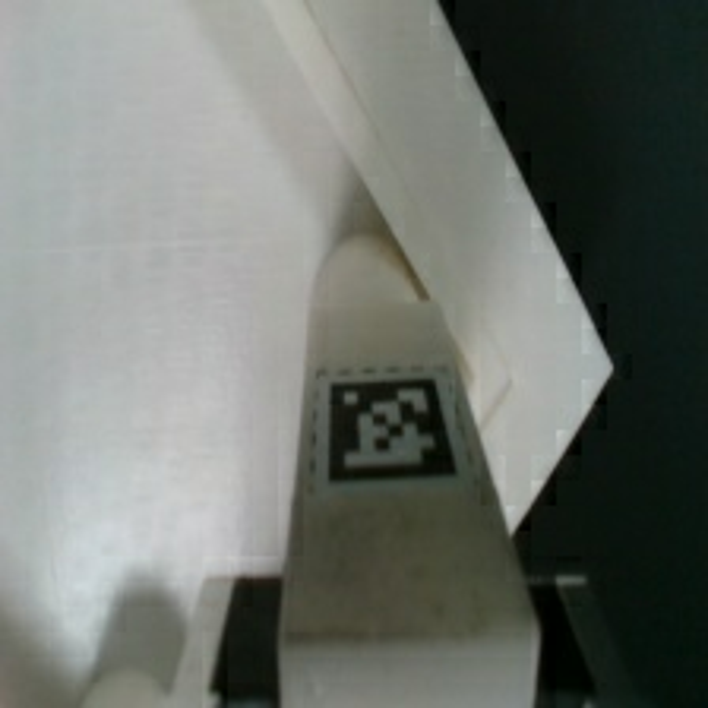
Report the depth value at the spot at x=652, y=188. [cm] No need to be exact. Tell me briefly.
The spot at x=652, y=188 sits 16 centimeters from the camera.
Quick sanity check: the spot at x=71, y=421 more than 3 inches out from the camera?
yes
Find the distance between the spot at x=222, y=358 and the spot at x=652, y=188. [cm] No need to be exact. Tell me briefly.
Measured point to point, the spot at x=222, y=358 and the spot at x=652, y=188 are 13 centimeters apart.
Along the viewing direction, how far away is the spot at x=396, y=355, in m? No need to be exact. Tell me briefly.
The z-distance from the camera to the spot at x=396, y=355 is 0.09 meters.
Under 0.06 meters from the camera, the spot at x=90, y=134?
no
